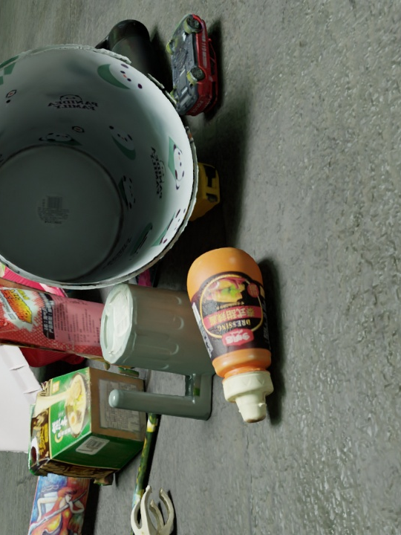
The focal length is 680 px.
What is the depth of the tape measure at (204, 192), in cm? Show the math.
Opposite edges: (202, 163), (194, 220)
True size: about 6.2 cm
Size in the image = sqrt((202 - 194)^2 + (220 - 163)^2) = 58 px
Depth = focal length * true size / size in the image = 680 * 6.2 / 58 = 72.7 cm
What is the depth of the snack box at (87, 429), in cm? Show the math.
Opposite edges: (30, 423), (145, 422)
True size: about 13.4 cm
Size in the image = sqrt((145 - 30)^2 + (423 - 422)^2) = 115 px
Depth = focal length * true size / size in the image = 680 * 13.4 / 115 = 79.2 cm
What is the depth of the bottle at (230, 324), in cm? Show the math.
Opposite edges: (210, 250), (265, 418)
True size: about 15.1 cm
Size in the image = sqrt((265 - 210)^2 + (418 - 250)^2) = 177 px
Depth = focal length * true size / size in the image = 680 * 15.1 / 177 = 58.0 cm
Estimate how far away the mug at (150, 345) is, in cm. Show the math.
Opposite edges: (157, 288), (157, 414)
True size: about 12.2 cm
Size in the image = 414 - 288 = 126 px
Depth = focal length * true size / size in the image = 680 * 12.2 / 126 = 65.8 cm
